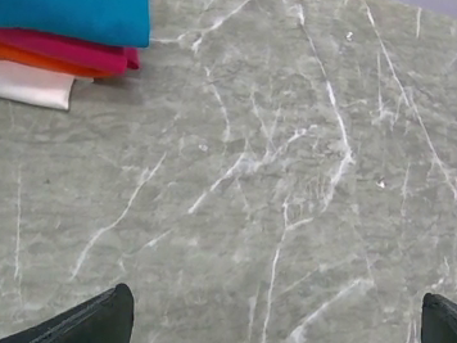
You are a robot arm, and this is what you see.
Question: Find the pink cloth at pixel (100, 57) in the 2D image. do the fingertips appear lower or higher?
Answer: Lower.

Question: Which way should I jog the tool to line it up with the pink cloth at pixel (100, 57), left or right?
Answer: left

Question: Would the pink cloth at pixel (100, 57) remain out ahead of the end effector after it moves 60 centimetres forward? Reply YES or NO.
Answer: NO.

